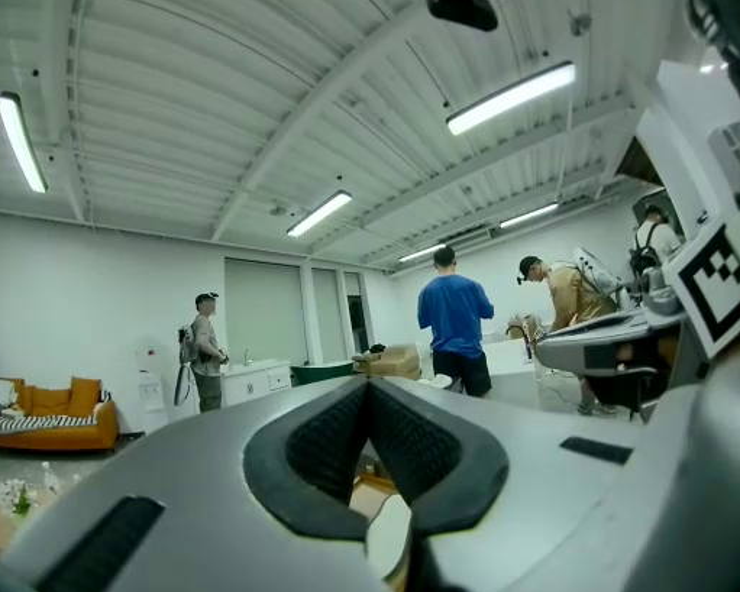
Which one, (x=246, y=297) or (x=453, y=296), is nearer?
(x=453, y=296)

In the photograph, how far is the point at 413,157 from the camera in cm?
208.7

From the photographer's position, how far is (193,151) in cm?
137.5

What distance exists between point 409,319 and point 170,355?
485.6 cm

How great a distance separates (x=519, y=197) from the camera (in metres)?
3.11

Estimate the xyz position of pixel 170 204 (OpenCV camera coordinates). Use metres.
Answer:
(-2.453, -1.057, 1.954)

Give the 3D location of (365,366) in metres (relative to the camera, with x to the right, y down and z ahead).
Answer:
(-0.076, 1.321, 4.006)

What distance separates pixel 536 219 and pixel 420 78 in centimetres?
394.9

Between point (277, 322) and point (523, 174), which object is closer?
point (523, 174)

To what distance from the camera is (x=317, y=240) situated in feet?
12.94

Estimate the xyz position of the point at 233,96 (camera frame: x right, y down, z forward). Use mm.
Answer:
(-980, -1410, 1027)

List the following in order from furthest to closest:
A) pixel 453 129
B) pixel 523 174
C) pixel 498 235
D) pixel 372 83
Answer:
pixel 498 235 → pixel 523 174 → pixel 453 129 → pixel 372 83

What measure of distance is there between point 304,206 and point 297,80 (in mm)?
1716

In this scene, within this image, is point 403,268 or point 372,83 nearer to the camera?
point 372,83

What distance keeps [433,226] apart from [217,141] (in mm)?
3795

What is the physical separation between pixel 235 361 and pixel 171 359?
90.9 centimetres

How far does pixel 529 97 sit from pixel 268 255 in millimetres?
4078

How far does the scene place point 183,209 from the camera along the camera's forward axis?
2114 millimetres

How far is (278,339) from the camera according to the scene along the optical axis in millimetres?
3581

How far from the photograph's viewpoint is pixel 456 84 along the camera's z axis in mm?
1220

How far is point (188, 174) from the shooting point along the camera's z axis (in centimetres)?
162.3

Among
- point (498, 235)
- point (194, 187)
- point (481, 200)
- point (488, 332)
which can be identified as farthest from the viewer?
point (488, 332)

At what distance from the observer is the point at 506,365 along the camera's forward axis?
1.75m
